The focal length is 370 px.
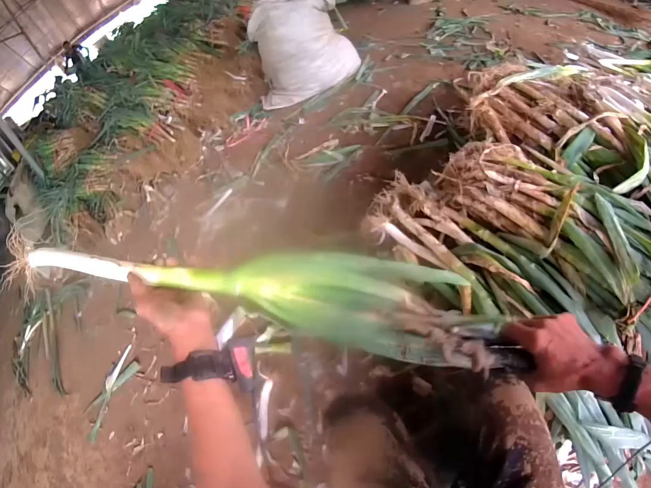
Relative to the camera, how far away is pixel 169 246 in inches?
64.88

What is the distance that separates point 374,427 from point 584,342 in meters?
0.314

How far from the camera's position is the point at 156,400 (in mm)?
1157

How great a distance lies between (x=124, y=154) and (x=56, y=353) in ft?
3.886

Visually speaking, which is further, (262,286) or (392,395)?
(392,395)

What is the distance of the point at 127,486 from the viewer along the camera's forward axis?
3.200ft

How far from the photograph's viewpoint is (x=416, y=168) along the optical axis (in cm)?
132.9

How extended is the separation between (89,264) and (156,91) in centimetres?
187.1

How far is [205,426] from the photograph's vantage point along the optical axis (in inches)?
13.87

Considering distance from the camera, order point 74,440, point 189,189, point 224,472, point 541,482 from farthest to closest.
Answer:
point 189,189 > point 74,440 > point 541,482 > point 224,472

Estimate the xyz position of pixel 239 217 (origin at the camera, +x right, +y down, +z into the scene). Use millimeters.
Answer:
(-370, -115, 1547)

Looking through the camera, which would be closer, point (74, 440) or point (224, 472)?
point (224, 472)

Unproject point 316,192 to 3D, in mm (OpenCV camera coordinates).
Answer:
(-37, -208, 1454)

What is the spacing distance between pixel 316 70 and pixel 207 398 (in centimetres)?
184.4

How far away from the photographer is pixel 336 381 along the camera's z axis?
1.001 meters

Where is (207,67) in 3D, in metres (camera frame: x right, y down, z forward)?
(-0.701, -1.047, 1.898)

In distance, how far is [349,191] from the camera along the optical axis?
1.399 meters

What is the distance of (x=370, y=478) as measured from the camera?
0.438m

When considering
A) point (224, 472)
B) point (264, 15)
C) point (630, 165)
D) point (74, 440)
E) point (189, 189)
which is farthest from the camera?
point (189, 189)

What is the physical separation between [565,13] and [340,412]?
301.2cm

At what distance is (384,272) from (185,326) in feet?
0.957

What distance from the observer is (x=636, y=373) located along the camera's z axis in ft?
0.874

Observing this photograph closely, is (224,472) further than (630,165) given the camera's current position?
No
